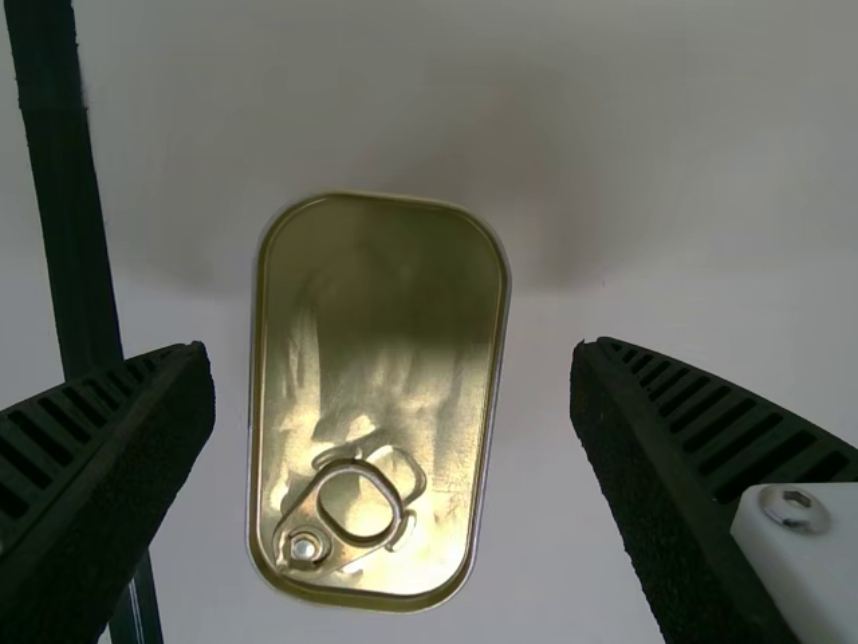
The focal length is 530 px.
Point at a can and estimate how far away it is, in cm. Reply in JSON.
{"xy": [382, 302], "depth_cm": 11.7}
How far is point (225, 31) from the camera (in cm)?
15.0
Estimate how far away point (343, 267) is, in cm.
11.5
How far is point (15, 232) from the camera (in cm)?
16.1
